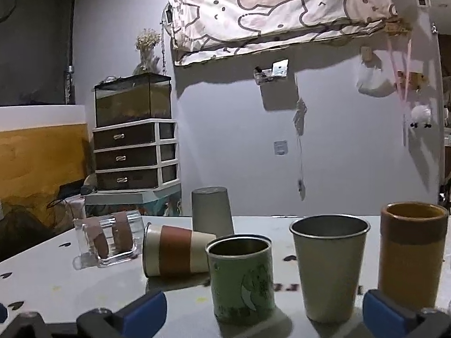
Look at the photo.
The true width of the grey-green cup at [239, 259] is 6.7 cm.
In the depth comparison of the tan tumbler at [413, 229] and the grey-green cup at [239, 259], the closer one is the tan tumbler.
Taking its longest dimension, the grey-green cup at [239, 259] measures about 10.7 cm.
